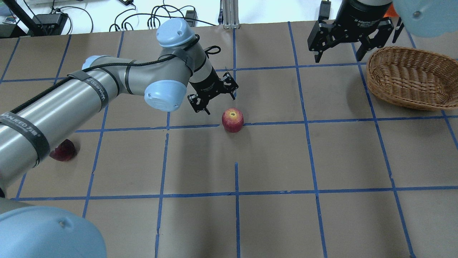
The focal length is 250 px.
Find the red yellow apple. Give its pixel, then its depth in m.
(232, 118), 0.830 m
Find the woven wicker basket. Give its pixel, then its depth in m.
(417, 79), 0.900 m
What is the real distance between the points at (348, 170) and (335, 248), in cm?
23.8
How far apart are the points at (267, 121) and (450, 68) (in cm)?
66.6
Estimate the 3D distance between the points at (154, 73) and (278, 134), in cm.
49.6
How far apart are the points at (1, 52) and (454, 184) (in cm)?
178.8
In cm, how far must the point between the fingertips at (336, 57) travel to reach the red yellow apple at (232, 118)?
37.4
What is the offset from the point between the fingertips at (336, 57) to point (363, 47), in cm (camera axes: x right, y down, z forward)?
4.2, -1.2, -3.3
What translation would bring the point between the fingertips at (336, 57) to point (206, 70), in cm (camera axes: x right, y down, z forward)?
-29.9, 1.7, 5.4
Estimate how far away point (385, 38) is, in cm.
49.1
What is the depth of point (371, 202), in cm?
75.2
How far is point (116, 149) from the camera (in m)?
0.869
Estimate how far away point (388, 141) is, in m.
0.831
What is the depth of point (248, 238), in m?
0.727
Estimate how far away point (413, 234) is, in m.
0.716
